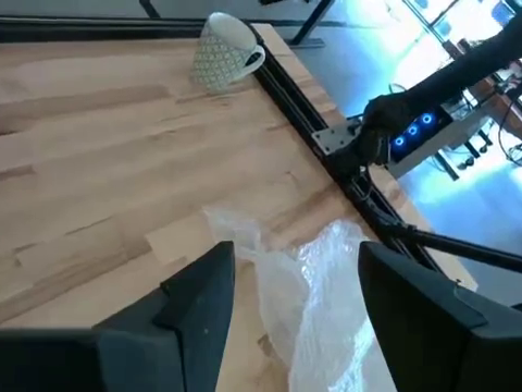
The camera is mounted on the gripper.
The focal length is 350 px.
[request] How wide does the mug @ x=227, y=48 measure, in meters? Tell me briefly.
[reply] A gripper closing on the mug @ x=227, y=48 needs an opening of about 0.112 m.
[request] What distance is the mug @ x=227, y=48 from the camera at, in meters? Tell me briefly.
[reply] The range from the camera to the mug @ x=227, y=48 is 0.543 m.
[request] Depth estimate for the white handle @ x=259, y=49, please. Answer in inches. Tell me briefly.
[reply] In camera coordinates, the white handle @ x=259, y=49 has a depth of 23.0 in.
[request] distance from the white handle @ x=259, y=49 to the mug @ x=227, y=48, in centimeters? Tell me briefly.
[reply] A straight line from the white handle @ x=259, y=49 to the mug @ x=227, y=48 would be 6.5 cm long.
